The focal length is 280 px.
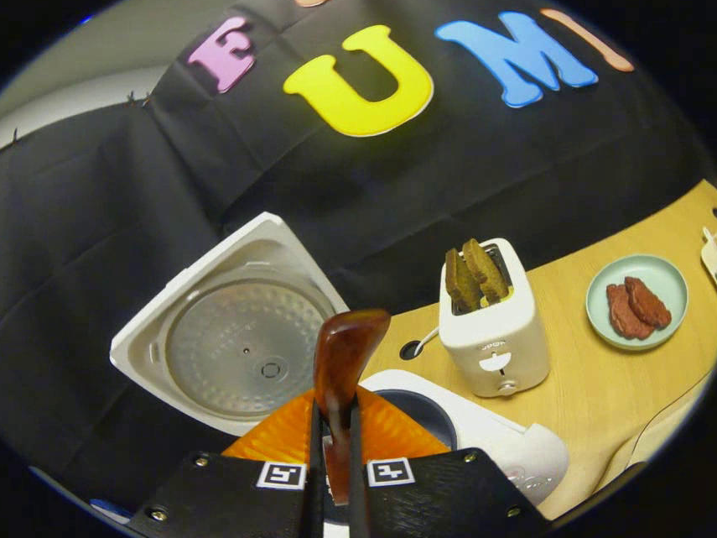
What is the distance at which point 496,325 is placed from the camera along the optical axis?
27.7cm

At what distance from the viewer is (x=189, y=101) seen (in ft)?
1.98

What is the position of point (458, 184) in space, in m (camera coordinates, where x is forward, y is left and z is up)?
(0.565, -0.234, 0.220)

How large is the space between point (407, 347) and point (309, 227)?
1.474ft

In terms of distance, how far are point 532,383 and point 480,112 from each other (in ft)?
1.94

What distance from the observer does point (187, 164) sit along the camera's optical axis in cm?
74.1

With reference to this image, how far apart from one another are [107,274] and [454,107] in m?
1.14

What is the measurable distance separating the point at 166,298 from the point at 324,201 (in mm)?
551

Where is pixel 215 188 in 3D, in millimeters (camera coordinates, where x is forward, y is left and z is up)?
(766, 470, 308)

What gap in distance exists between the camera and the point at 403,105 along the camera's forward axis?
49.7 centimetres

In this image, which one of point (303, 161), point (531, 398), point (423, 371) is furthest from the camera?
point (303, 161)

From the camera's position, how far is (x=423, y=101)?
0.48 meters

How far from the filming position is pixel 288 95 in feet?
1.78

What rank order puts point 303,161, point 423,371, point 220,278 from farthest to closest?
point 303,161, point 423,371, point 220,278

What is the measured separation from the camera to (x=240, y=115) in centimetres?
60.5

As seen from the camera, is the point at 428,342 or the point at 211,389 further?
the point at 428,342

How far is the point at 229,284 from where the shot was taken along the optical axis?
0.751 feet

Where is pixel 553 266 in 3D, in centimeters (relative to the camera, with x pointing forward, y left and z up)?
(49.4, -44.7, 0.9)

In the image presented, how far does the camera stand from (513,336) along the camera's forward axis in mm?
261

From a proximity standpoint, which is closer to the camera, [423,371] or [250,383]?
[250,383]

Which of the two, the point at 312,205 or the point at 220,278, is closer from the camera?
the point at 220,278

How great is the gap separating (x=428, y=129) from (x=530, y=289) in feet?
1.47

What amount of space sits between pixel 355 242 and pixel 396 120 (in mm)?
378
